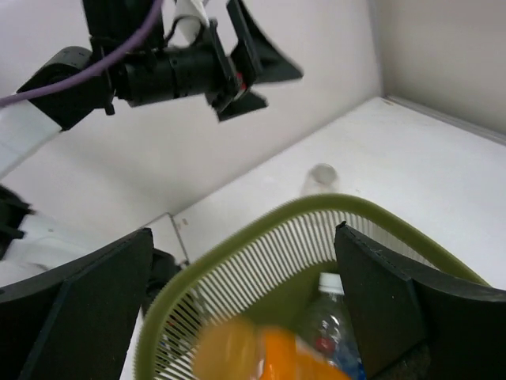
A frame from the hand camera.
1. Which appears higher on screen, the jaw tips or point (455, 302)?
The jaw tips.
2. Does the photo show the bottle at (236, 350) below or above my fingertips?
Below.
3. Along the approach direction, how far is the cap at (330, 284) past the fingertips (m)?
0.068 m.
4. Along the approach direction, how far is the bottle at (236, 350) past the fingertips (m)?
0.006 m.
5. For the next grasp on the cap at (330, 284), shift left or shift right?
Right.
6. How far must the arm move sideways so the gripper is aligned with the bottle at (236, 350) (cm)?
1.5 cm left.
